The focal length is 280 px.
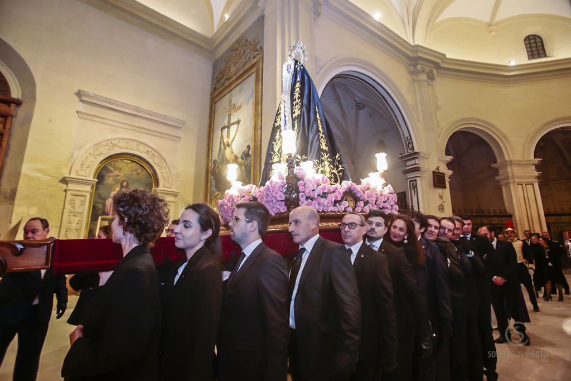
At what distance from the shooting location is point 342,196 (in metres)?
3.28

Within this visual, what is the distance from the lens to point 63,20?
638cm

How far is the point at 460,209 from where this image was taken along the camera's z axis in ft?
44.7

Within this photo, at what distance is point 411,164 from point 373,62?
314 cm

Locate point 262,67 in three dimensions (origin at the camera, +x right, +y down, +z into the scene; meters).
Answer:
(-0.51, -2.73, 6.30)

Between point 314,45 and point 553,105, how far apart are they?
8966 mm

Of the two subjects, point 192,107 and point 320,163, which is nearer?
point 320,163

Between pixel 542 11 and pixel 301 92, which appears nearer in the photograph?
pixel 301 92

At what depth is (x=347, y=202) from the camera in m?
3.28

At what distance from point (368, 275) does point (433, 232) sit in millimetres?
1416

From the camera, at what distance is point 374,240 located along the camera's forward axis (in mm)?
2441

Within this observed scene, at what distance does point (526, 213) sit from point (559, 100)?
4085 millimetres

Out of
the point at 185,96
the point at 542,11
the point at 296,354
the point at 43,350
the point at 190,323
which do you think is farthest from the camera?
the point at 542,11

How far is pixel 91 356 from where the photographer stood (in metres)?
1.09

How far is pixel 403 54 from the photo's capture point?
8875mm

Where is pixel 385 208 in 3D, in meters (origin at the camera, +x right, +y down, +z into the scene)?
(1.26, 0.22, 3.56)

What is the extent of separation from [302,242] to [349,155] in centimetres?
1054

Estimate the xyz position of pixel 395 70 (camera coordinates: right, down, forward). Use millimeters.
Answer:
(3316, -3629, 8578)

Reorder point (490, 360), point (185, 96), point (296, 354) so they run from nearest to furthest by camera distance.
point (296, 354) → point (490, 360) → point (185, 96)

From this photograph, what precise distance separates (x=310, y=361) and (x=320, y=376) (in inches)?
4.1

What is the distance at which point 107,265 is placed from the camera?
1.58 metres

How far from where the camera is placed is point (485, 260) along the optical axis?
148 inches

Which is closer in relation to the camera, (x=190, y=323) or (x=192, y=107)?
(x=190, y=323)
